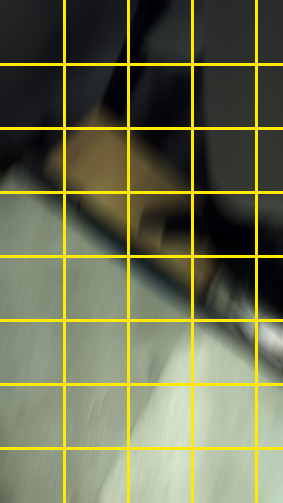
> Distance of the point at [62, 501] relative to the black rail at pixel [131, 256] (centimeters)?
27.8
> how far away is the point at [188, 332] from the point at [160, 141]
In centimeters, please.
107.7
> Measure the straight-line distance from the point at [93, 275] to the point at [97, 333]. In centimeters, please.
7.2
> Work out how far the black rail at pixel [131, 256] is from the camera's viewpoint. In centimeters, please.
36.9
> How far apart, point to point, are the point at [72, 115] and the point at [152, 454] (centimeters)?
43.8
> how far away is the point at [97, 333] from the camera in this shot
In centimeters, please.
34.5
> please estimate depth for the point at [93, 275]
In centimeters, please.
35.7
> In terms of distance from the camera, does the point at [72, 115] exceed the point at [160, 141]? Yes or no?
No
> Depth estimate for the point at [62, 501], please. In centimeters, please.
29.6
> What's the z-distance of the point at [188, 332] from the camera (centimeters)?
39.1
